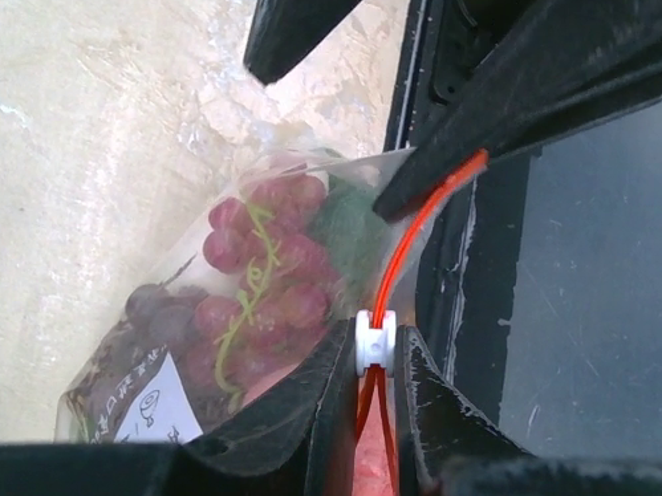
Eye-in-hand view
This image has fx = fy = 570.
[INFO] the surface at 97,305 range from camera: 345 millimeters
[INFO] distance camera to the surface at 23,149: 344 millimeters
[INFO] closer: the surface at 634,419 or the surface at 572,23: the surface at 572,23
